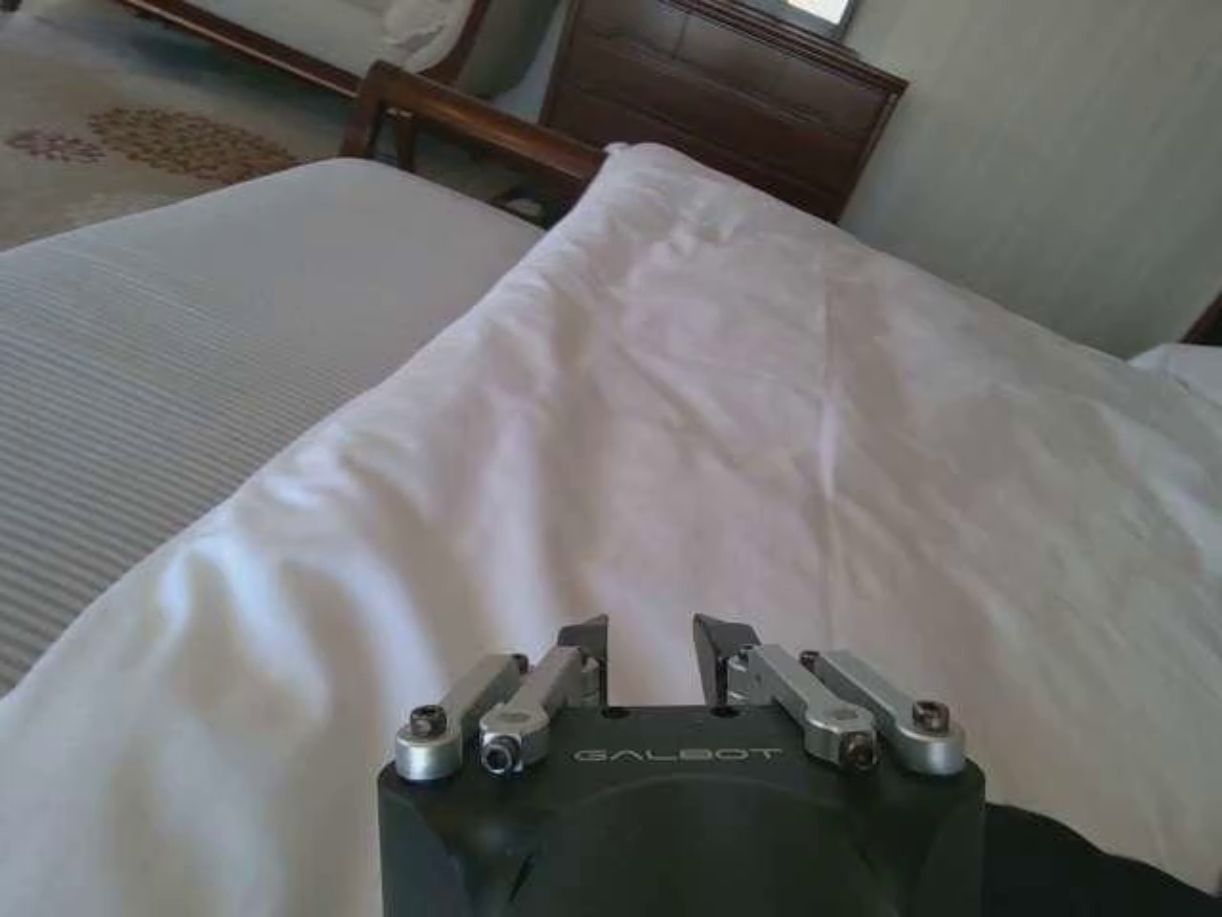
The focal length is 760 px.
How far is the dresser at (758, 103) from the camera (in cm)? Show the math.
True size ≈ 111.6 cm
Edge pixels: (563, 40), (875, 141)
Size in the image = √((875 − 563)² + (141 − 40)²) = 328 px
Distance = focal length × true size / size in the image = 760 × 111.6 / 328 = 258.6 cm
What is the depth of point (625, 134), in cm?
266.5
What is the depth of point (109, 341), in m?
0.671
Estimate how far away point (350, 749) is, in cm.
25.4
